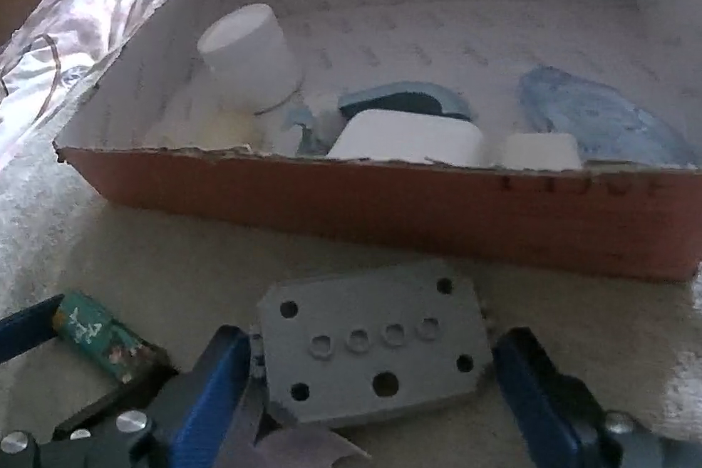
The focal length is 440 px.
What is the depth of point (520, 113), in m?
0.163
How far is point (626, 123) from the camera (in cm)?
12.9
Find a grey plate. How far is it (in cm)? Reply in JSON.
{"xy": [373, 351], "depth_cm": 11.2}
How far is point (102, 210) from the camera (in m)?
0.212
